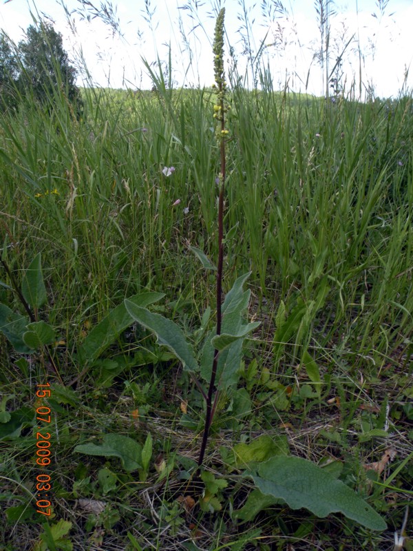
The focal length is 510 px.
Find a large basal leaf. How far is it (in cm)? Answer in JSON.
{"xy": [313, 490], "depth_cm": 71.9}
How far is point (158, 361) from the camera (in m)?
1.024
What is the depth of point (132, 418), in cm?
90.3
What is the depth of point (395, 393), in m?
0.961
